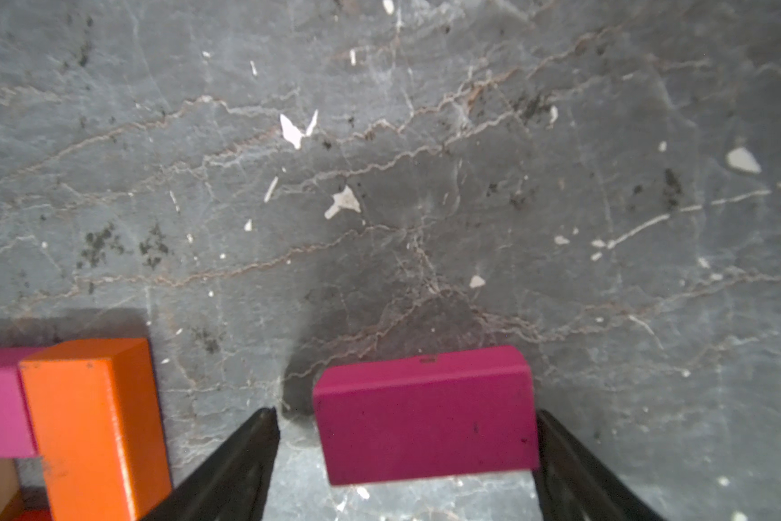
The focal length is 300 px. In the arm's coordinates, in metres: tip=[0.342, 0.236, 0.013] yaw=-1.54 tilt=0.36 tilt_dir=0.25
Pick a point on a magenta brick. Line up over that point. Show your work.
Magenta brick: at (424, 429)
Where the gripper would land: (407, 424)
Gap right in the image ≈ 0.005 m
Gap up in the image ≈ 0.008 m
Image right, in the arm's axes = (cos(yaw), sin(yaw)) = (cos(-1.54), sin(-1.54)) = (0.031, -1.000)
Image up, in the arm's axes = (-sin(yaw), cos(yaw)) = (1.000, 0.031)
Move = gap right × image right + gap up × image up = 0.005 × (0.031, -1.000) + 0.008 × (1.000, 0.031) = (0.008, -0.005) m
Goal = tip + move = (0.342, 0.236) + (0.008, -0.005) = (0.350, 0.231) m
Distance to move = √(0.008² + (-0.005)²) = 0.009 m
Lined up already (within 0.02 m)? 0.009 < 0.02, so yes
